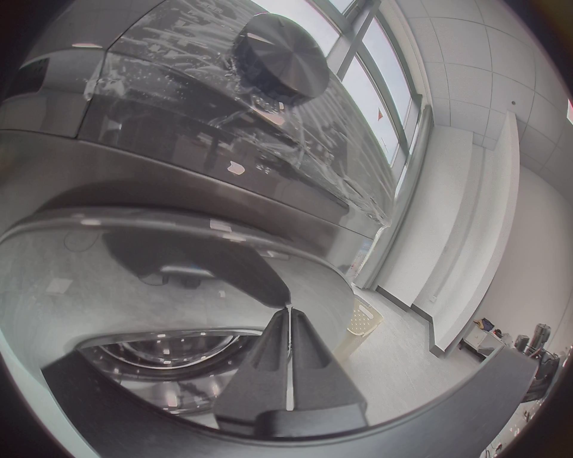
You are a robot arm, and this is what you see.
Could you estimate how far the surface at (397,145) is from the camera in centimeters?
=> 155.9 centimeters
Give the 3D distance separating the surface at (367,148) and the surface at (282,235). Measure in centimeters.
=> 13.4 centimeters
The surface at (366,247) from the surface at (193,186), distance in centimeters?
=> 27.1 centimeters
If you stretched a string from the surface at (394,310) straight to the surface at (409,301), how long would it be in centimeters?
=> 31.2 centimeters
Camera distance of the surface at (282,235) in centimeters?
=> 11.8 centimeters
